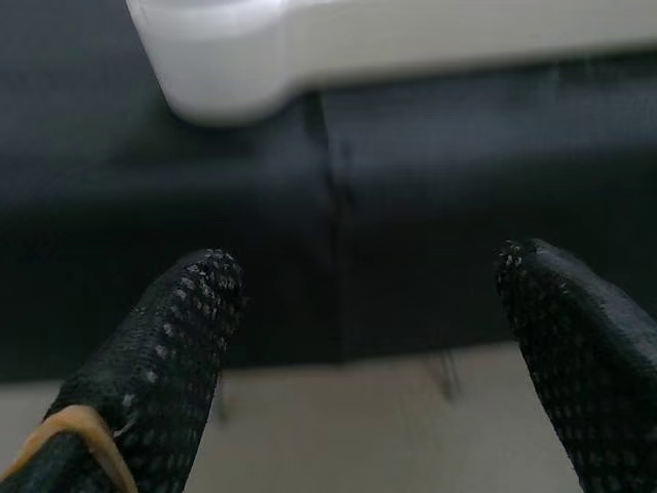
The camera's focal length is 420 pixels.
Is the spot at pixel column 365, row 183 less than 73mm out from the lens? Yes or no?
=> No.
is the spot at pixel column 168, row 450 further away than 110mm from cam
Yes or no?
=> No.
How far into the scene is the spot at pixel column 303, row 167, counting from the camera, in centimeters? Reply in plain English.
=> The distance between the lens and the spot at pixel column 303, row 167 is 15.4cm.
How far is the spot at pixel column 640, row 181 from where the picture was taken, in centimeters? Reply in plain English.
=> The z-distance from the camera to the spot at pixel column 640, row 181 is 16.1cm.
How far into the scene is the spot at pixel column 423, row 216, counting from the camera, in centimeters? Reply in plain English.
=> In camera coordinates, the spot at pixel column 423, row 216 has a depth of 16.3cm.
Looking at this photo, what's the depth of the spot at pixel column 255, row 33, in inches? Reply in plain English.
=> The spot at pixel column 255, row 33 appears at a camera distance of 6.1in.
